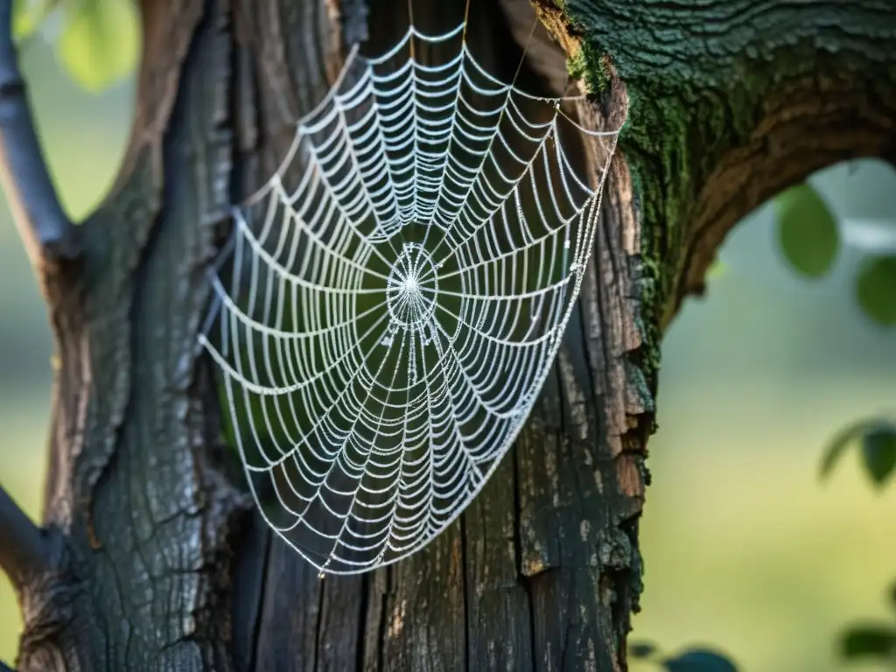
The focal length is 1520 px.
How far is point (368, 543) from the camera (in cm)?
77.8
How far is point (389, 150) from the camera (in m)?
0.85
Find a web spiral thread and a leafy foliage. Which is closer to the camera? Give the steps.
Web spiral thread: at (398, 298), depth ~ 83.0 cm
Leafy foliage: at (807, 230), depth ~ 93.2 cm
Comparison: 83.0 < 93.2
Answer: web spiral thread
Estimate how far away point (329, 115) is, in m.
0.84
